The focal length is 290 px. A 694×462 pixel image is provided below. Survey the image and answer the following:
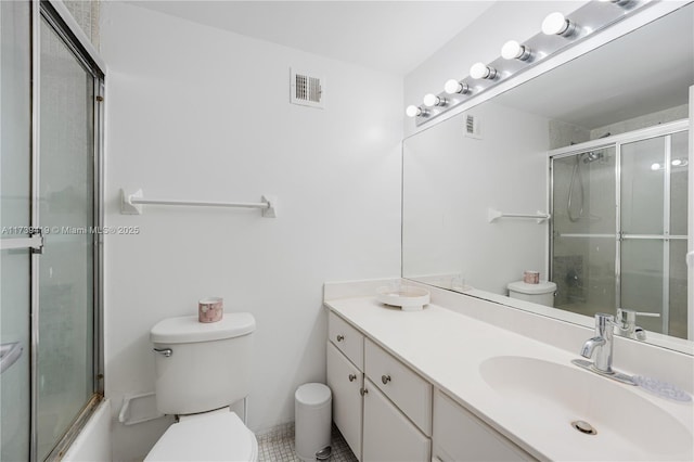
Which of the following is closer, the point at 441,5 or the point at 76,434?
the point at 76,434

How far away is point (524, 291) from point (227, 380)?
1379mm

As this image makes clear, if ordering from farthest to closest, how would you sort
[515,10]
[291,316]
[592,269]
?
[291,316] > [515,10] > [592,269]

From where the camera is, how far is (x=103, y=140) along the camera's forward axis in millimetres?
1321

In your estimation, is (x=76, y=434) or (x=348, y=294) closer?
(x=76, y=434)

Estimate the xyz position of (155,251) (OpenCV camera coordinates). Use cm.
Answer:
(-93, 10, 140)

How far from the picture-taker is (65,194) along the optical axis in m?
1.10

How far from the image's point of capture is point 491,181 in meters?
1.42

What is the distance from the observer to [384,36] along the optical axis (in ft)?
5.14

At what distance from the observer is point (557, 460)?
55cm

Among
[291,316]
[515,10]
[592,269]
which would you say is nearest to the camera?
[592,269]

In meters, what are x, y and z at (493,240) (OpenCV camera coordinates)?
(0.72, 0.05, 1.41)

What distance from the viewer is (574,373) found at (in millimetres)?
894

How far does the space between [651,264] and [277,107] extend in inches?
67.6

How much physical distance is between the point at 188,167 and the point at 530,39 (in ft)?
5.37

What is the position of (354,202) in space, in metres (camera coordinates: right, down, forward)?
(0.04, -0.18, 1.81)

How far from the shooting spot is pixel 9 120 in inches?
31.5

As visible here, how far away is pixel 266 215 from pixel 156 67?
0.88 metres

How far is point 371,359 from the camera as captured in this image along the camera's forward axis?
47.8 inches

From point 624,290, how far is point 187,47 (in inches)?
83.3

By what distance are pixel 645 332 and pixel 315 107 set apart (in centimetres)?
172

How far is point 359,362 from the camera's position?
4.30 ft
